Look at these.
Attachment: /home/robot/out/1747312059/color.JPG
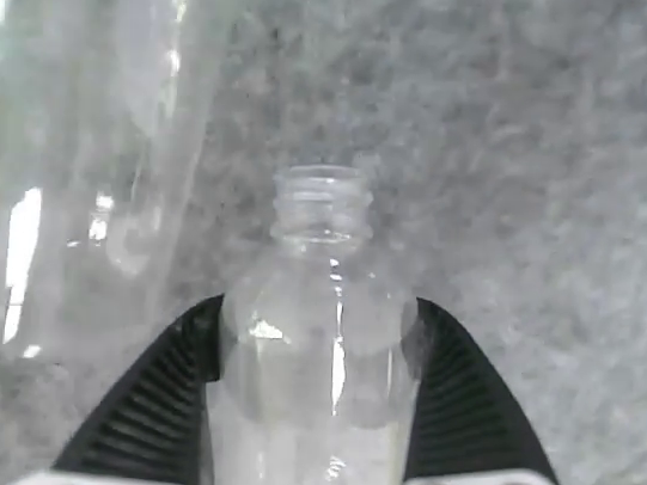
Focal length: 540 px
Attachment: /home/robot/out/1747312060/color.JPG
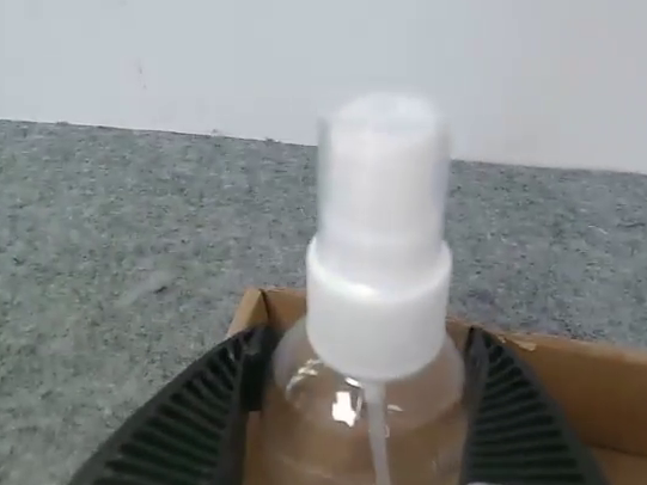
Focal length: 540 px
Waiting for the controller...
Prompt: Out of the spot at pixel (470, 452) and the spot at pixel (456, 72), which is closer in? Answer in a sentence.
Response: Out of the spot at pixel (470, 452) and the spot at pixel (456, 72), closest to the camera is the spot at pixel (470, 452).

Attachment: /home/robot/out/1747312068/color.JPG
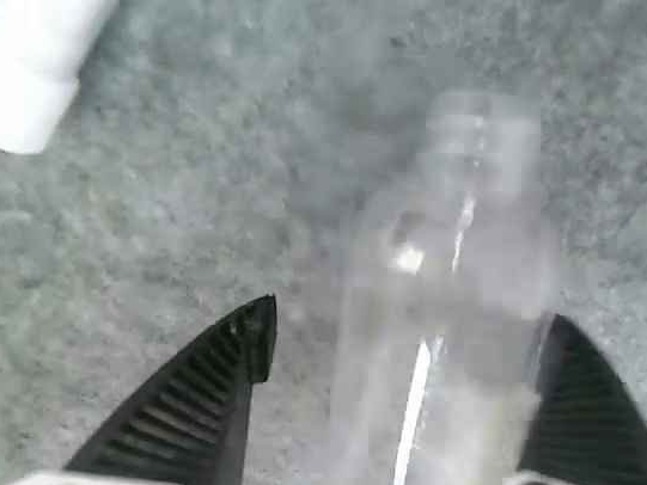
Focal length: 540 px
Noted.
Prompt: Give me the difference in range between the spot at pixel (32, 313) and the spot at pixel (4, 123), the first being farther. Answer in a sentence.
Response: Depth-wise, the spot at pixel (32, 313) exceeds the spot at pixel (4, 123) by 4.0 centimeters.

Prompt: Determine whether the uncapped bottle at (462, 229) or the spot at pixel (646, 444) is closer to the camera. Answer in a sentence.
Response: Comparing the uncapped bottle at (462, 229) with the spot at pixel (646, 444), the nearer to the camera is the spot at pixel (646, 444).

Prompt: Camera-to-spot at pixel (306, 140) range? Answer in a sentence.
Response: Relative to the camera, the spot at pixel (306, 140) sits at a depth of 13.2 centimeters.

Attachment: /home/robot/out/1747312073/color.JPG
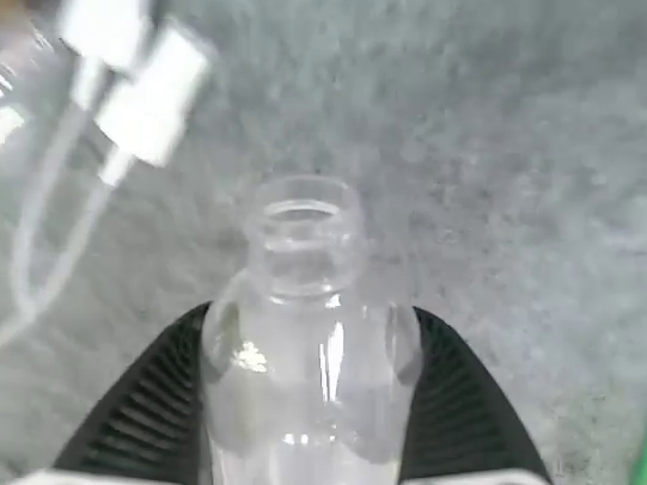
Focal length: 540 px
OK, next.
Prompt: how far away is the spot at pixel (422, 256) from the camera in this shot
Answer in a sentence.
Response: The camera sees the spot at pixel (422, 256) at a depth of 21.3 centimeters.

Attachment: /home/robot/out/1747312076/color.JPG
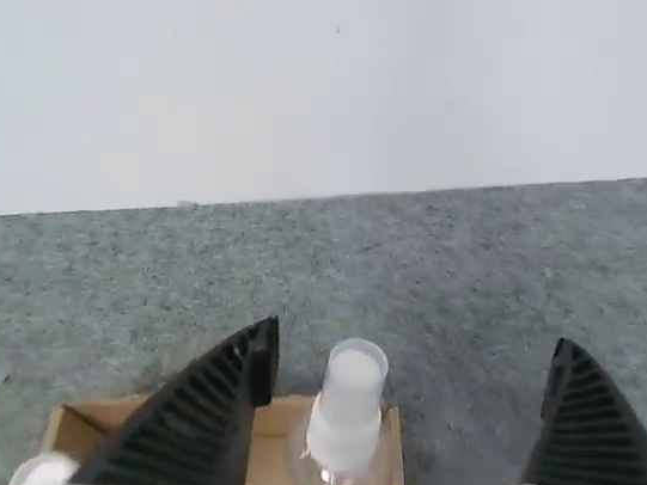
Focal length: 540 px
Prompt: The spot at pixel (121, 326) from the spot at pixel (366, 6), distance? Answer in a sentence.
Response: distance from the spot at pixel (121, 326) to the spot at pixel (366, 6) is roughly 30.3 centimeters

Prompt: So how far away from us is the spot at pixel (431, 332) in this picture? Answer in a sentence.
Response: From the viewpoint of this photo, the spot at pixel (431, 332) is 41.0 centimeters away.

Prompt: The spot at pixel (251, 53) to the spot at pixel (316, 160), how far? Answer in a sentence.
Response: The distance from the spot at pixel (251, 53) to the spot at pixel (316, 160) is 12.8 centimeters.

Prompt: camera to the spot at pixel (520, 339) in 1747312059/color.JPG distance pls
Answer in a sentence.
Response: Looking through the camera, the spot at pixel (520, 339) in 1747312059/color.JPG is about 15.0 centimeters away.

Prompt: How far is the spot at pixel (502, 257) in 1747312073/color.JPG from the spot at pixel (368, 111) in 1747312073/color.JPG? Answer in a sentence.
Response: From the spot at pixel (502, 257) in 1747312073/color.JPG to the spot at pixel (368, 111) in 1747312073/color.JPG it is 8.0 centimeters.

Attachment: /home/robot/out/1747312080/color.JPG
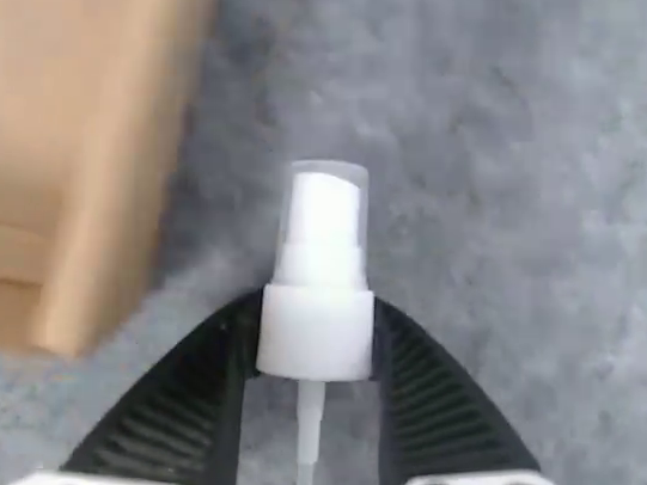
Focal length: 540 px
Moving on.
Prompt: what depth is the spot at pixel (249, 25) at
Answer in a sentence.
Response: The distance between the lens and the spot at pixel (249, 25) is 13.9 centimeters.

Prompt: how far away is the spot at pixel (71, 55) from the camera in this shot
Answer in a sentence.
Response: Measured from the camera, the spot at pixel (71, 55) is 13.5 centimeters away.

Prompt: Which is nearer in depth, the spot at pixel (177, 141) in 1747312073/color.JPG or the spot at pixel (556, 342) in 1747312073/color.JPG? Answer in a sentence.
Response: Of the spot at pixel (556, 342) in 1747312073/color.JPG and the spot at pixel (177, 141) in 1747312073/color.JPG, the one nearer the lens is the spot at pixel (177, 141) in 1747312073/color.JPG.

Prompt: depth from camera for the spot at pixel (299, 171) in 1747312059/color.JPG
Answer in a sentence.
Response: Relative to the camera, the spot at pixel (299, 171) in 1747312059/color.JPG sits at a depth of 13.0 centimeters.

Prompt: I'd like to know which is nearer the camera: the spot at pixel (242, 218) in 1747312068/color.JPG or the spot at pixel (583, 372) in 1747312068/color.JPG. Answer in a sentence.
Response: The nearer to the camera, of the spot at pixel (242, 218) in 1747312068/color.JPG and the spot at pixel (583, 372) in 1747312068/color.JPG, is the spot at pixel (583, 372) in 1747312068/color.JPG.

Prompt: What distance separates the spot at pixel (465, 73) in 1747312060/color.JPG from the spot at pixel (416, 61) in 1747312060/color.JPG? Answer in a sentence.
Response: The distance separating the spot at pixel (465, 73) in 1747312060/color.JPG and the spot at pixel (416, 61) in 1747312060/color.JPG is roughly 3.7 centimeters.

